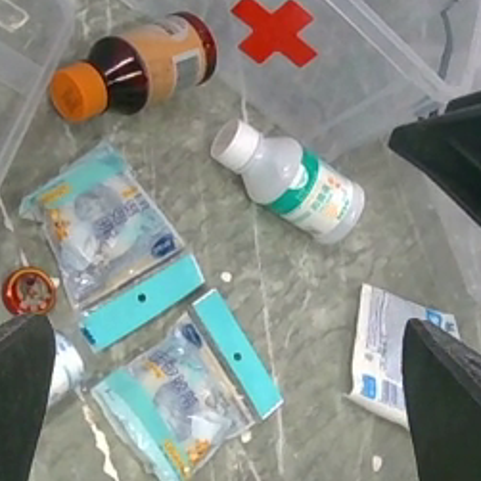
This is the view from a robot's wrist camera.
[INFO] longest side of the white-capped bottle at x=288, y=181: 4.1 inches
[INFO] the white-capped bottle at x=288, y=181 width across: 1.7 inches
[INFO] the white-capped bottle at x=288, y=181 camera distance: 18.0 inches
